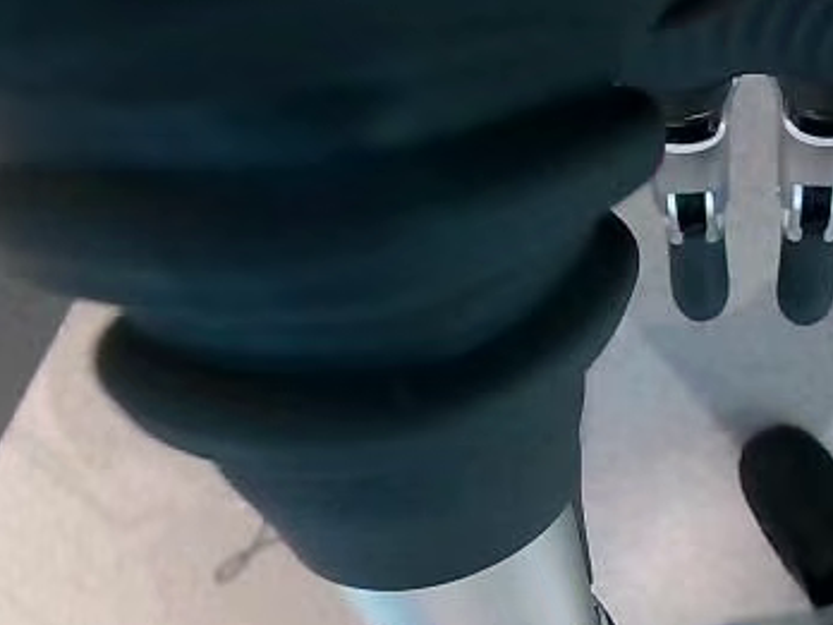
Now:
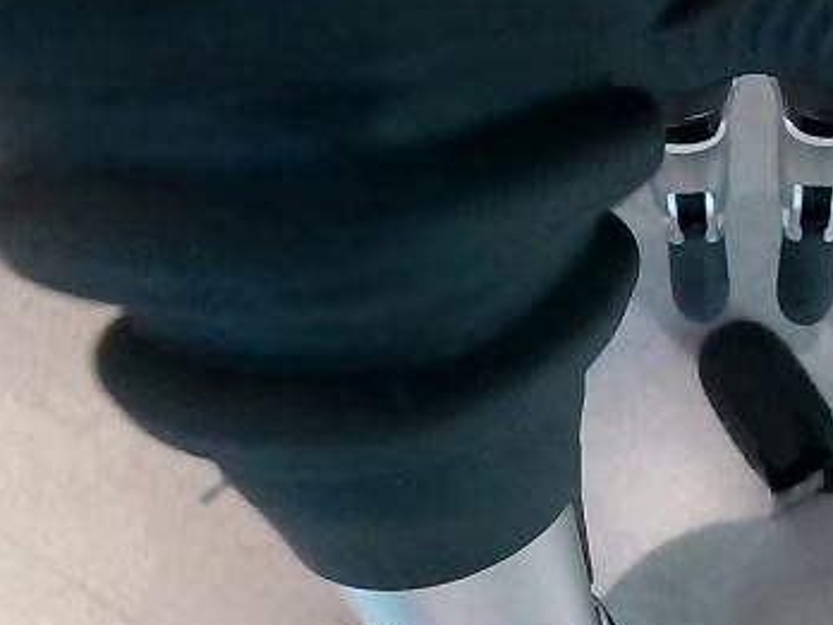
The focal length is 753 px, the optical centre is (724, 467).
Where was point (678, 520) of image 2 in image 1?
out of view
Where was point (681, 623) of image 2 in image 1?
out of view
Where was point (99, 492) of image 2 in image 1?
[140, 585]
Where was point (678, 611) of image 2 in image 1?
out of view
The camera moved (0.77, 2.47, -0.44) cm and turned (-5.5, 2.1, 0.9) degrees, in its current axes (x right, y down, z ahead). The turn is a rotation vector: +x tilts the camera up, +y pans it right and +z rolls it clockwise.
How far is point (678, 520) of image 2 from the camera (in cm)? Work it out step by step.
Same point in image 1: out of view, so can't triangulate
Depth by eye: about 59.9 cm
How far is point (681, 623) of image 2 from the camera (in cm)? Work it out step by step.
Same point in image 1: out of view, so can't triangulate
Depth by eye: about 61.3 cm
